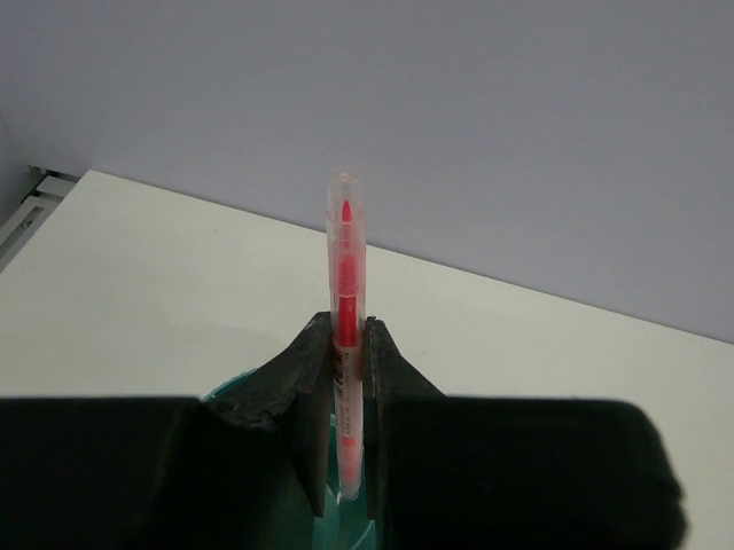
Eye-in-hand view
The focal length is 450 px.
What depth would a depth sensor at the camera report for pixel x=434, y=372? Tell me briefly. Looks like 39.3 cm.
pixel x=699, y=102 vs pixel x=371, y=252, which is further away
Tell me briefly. Probably pixel x=371, y=252.
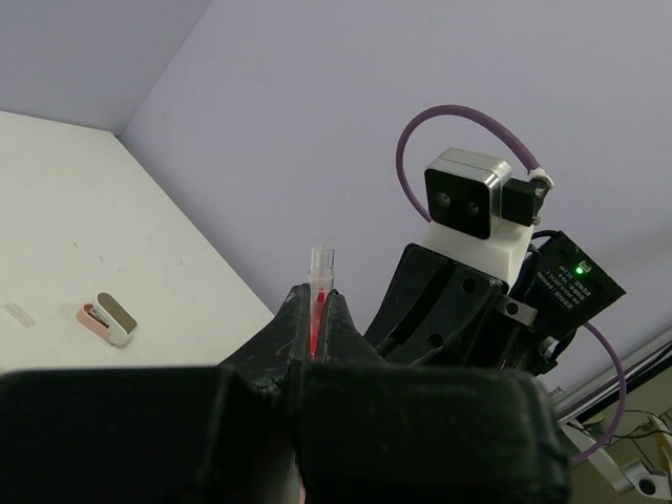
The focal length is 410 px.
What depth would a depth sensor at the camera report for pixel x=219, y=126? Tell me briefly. Looks like 83.6 cm.
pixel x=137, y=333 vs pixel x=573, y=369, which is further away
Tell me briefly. Probably pixel x=573, y=369.
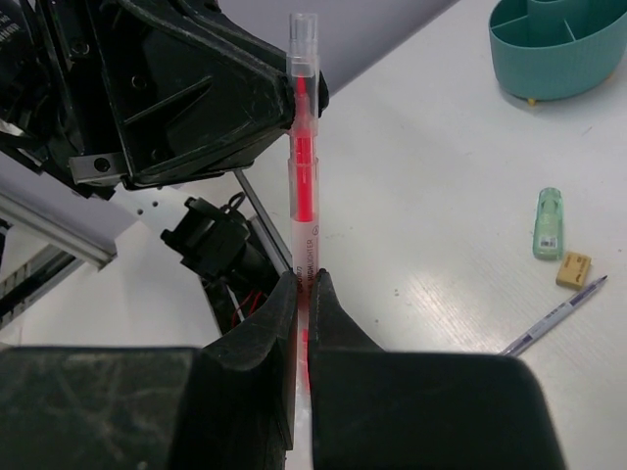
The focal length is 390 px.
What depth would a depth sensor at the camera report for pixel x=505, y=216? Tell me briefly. Looks like 43.8 cm.
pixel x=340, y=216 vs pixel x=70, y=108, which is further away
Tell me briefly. Probably pixel x=340, y=216.
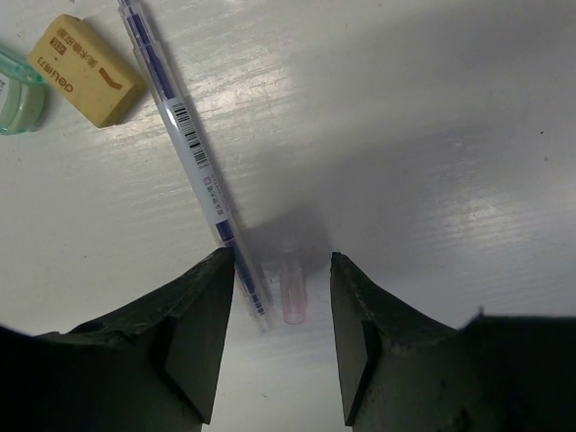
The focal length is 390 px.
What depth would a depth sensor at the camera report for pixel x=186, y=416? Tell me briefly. Looks like 9.0 cm.
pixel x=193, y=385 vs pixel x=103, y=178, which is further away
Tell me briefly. Probably pixel x=103, y=178.
